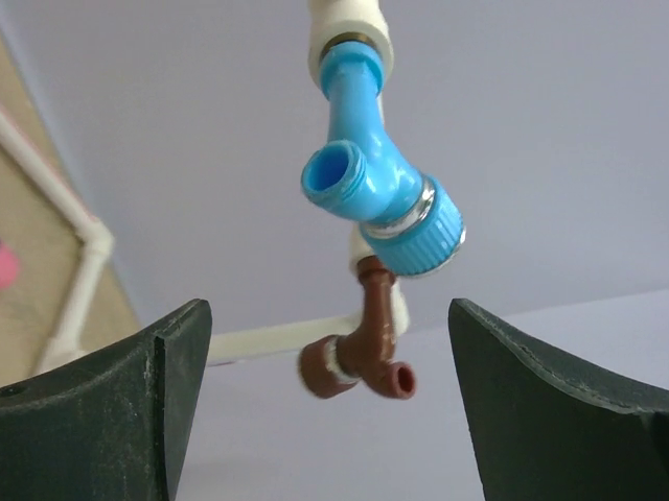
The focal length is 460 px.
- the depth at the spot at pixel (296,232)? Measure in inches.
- ~26.0 in
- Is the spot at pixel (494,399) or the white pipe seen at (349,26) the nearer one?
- The spot at pixel (494,399)
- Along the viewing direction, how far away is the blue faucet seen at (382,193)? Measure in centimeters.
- ~14.4 cm
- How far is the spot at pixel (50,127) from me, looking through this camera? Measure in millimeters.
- ~564 mm
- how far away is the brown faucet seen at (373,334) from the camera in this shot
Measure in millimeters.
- ~267 mm
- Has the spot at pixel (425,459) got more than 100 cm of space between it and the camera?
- No
